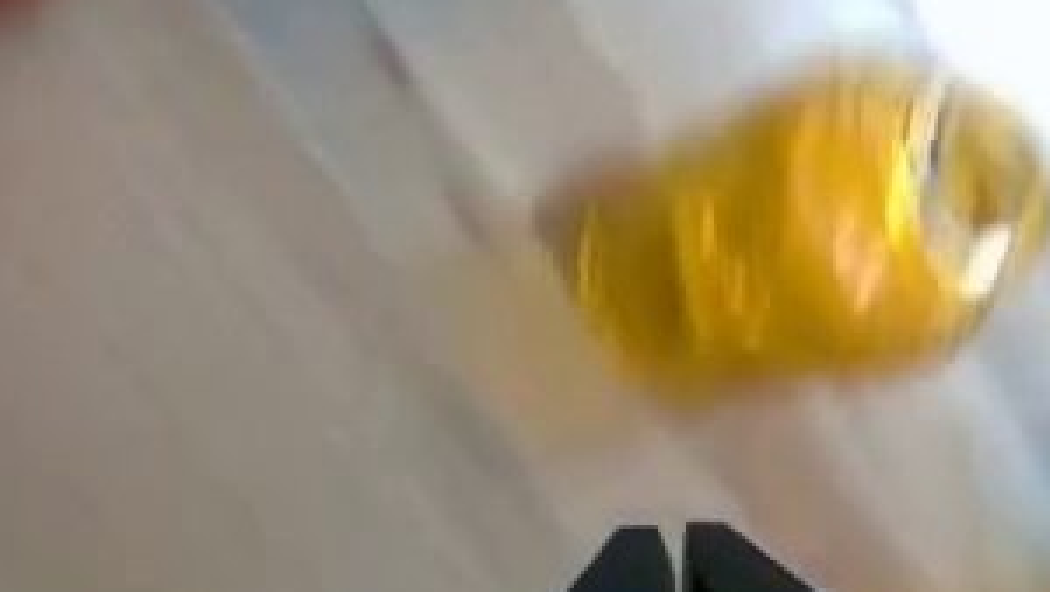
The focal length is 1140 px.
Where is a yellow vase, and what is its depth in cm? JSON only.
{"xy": [806, 253], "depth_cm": 19.8}
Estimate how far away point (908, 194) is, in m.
0.190
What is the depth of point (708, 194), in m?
0.220
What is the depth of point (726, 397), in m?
0.281
